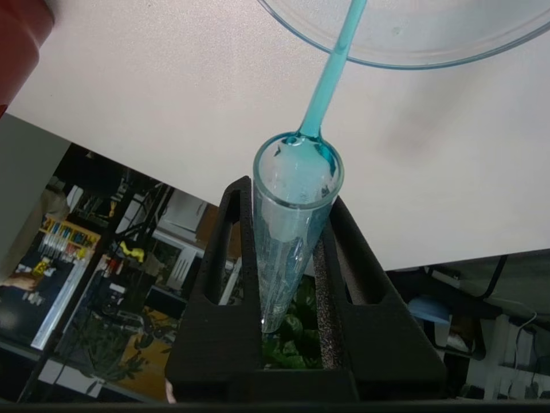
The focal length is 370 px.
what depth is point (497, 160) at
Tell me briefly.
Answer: Around 20.6 centimetres.
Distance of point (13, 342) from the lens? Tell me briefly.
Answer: Approximately 366.2 centimetres.
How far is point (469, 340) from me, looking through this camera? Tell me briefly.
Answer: 220.1 centimetres from the camera.
